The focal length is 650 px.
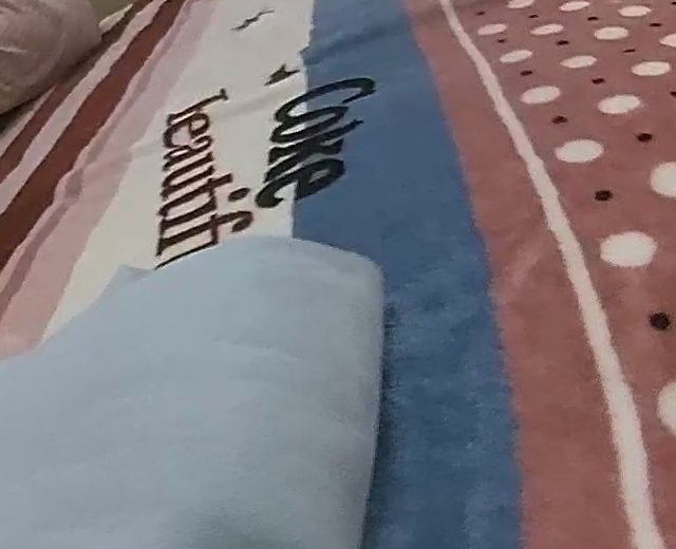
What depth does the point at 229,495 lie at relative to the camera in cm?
13.0

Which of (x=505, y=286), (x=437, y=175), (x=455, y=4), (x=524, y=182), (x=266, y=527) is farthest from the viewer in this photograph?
(x=455, y=4)

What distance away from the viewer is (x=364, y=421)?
165 mm

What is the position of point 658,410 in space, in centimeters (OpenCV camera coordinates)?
(8.6, 3.0, 15.4)

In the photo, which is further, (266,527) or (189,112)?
(189,112)

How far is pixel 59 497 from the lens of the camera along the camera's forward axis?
0.15m

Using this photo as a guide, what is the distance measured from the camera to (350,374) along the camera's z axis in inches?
6.82

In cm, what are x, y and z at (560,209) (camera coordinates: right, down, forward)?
(8.1, -2.6, 22.6)

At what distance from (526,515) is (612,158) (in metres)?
0.15

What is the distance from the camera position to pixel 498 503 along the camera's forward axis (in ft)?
0.49

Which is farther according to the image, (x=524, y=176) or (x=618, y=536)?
(x=524, y=176)

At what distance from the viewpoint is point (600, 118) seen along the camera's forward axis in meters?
0.26

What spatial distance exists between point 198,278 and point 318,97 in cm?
23.7

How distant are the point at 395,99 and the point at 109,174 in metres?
0.22

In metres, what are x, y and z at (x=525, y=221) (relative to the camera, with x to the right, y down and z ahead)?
(0.068, -0.021, 0.230)

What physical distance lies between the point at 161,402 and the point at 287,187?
18.1 centimetres

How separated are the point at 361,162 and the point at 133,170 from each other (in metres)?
0.20

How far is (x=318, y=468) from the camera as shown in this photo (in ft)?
0.47

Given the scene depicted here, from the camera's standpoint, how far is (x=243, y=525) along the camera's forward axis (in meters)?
0.13

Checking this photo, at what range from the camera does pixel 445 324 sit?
20.5 cm

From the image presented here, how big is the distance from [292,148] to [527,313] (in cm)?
20.1

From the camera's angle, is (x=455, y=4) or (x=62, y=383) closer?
(x=62, y=383)

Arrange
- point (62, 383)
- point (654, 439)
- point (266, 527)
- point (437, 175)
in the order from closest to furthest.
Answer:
point (266, 527) → point (654, 439) → point (62, 383) → point (437, 175)
